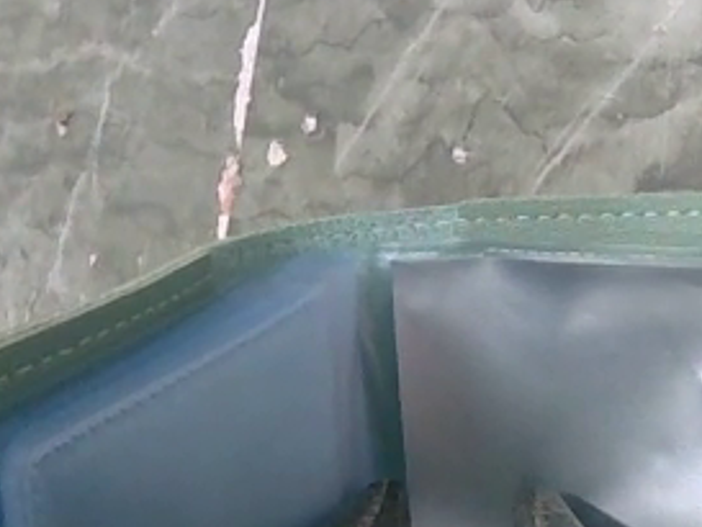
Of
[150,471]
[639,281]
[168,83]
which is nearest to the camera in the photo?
[150,471]

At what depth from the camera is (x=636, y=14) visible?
0.438ft

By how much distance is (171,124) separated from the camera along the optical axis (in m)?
0.189

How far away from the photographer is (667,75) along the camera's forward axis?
0.131 meters

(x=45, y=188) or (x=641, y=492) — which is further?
(x=45, y=188)

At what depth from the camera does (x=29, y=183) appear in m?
0.215

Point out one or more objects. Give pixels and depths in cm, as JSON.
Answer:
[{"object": "card holder", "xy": [636, 420], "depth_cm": 13.7}]

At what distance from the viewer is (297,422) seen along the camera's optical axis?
13.9 cm

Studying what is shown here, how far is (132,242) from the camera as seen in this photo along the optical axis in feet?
0.653

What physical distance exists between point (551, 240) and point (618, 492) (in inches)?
1.48

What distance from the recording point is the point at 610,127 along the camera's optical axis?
0.137m

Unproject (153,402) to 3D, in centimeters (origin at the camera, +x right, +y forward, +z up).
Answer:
(-2.2, 11.5, -1.6)

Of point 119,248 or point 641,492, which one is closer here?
point 641,492

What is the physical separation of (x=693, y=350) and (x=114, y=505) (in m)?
0.076

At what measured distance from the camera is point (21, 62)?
21.2 cm

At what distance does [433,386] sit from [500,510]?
22mm

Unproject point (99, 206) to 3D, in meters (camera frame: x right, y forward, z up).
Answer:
(-0.047, 0.204, 0.010)

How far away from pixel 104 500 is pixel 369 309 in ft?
0.192
